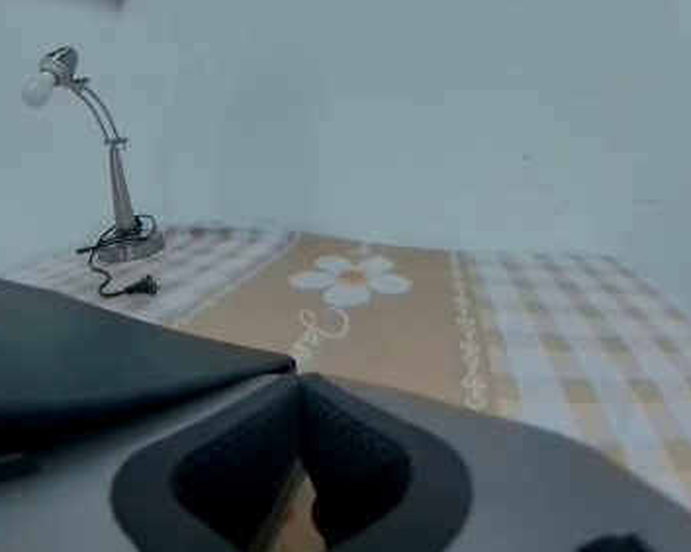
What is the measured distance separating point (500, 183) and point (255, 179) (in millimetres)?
503

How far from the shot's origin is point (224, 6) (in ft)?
1.508

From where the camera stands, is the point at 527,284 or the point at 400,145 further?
the point at 400,145

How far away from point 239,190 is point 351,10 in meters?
0.456

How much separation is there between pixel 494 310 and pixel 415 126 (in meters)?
0.348

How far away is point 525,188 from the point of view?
495 mm

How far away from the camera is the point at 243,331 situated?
0.311m

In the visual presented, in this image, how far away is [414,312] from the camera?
1.171 ft

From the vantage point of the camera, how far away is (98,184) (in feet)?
2.012

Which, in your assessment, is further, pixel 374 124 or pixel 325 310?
pixel 374 124

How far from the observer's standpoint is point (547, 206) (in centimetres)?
49.7

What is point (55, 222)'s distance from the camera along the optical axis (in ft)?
1.688

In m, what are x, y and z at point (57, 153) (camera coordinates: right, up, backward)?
(-0.713, 0.285, -0.480)

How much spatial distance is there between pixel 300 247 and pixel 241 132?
29.8cm

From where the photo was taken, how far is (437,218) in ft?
1.818

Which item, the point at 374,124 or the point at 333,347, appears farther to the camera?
the point at 374,124

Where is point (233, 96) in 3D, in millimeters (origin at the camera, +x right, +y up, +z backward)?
(-242, 398, -545)

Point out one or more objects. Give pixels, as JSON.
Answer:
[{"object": "lid", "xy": [53, 335]}]
